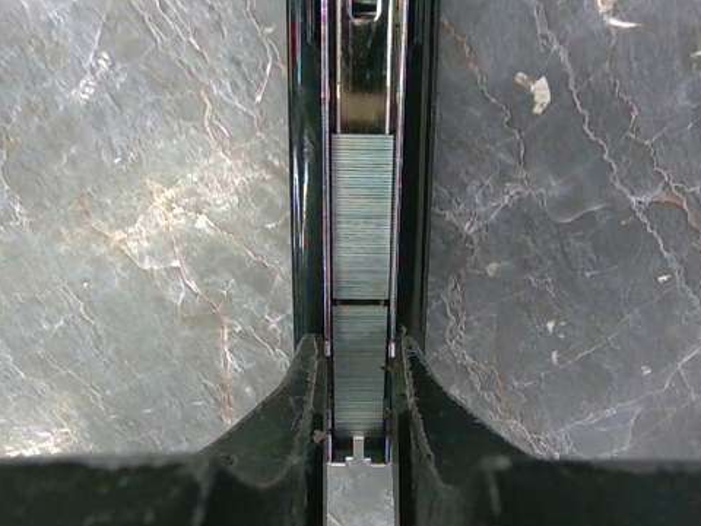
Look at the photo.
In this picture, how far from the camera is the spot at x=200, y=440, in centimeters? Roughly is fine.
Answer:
About 18 cm
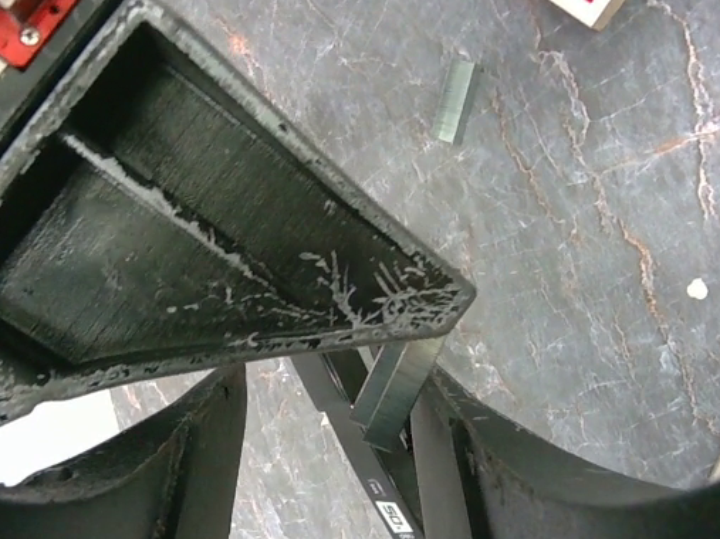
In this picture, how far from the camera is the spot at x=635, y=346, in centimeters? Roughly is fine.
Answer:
About 23 cm
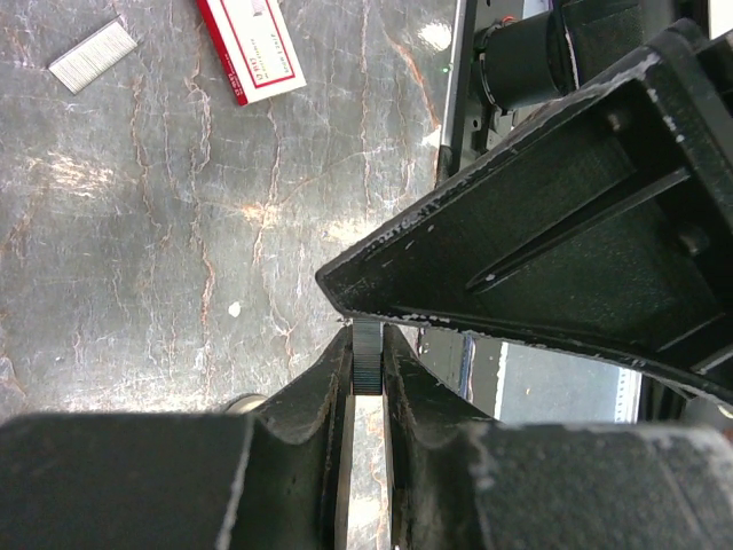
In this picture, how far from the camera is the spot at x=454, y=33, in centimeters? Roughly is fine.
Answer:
About 35 cm
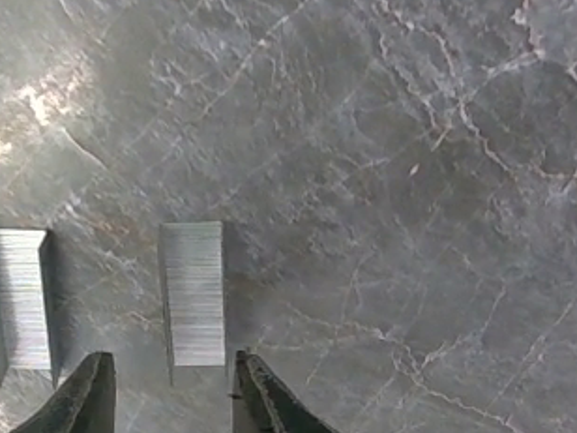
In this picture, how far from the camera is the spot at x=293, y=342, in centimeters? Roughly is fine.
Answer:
About 16 cm
